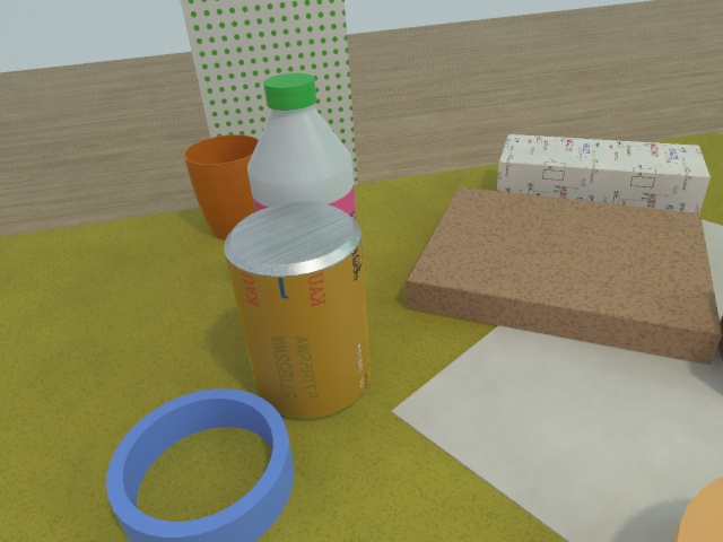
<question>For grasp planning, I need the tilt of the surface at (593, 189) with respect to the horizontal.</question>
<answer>90 deg</answer>
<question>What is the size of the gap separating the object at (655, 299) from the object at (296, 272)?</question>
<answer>6 cm</answer>
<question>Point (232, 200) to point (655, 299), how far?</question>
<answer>33 cm</answer>
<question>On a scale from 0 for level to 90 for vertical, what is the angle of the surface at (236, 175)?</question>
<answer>89 deg</answer>
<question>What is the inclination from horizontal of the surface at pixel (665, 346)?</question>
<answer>90 deg</answer>
